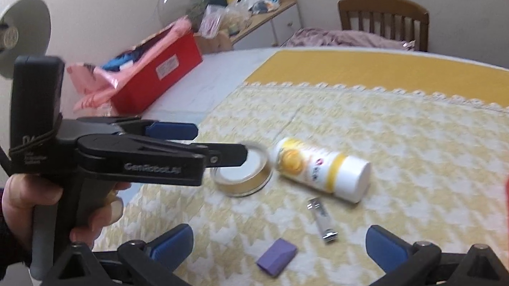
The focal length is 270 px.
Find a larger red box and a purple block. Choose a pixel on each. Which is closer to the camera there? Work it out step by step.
Larger red box: pixel (158, 75), depth ≈ 61.9 cm
Purple block: pixel (276, 258), depth ≈ 23.5 cm
Compare the depths: 23.5 < 61.9
Closer to the camera: purple block
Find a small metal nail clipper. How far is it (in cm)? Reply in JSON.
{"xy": [322, 221], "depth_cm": 26.4}
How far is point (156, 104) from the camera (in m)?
0.609
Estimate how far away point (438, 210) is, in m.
0.243
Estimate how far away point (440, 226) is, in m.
0.229
